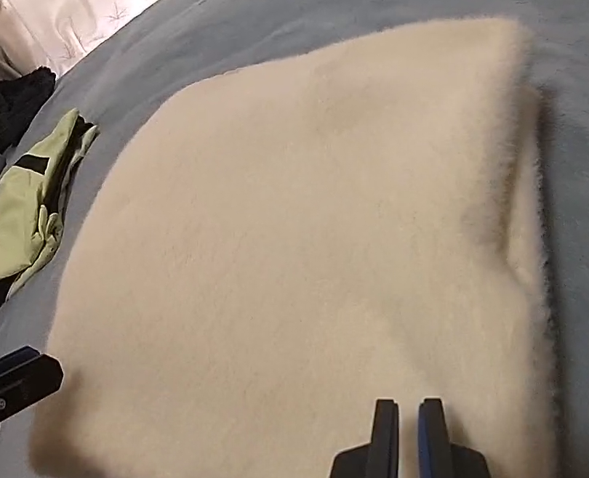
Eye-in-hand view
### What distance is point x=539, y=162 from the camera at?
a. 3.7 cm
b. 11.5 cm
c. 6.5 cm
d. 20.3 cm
d

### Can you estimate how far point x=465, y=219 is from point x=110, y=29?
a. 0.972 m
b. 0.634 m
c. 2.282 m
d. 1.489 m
d

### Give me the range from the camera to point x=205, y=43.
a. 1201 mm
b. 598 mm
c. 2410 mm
b

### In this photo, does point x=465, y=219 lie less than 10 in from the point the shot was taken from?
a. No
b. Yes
b

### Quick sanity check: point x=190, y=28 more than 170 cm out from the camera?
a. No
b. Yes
a

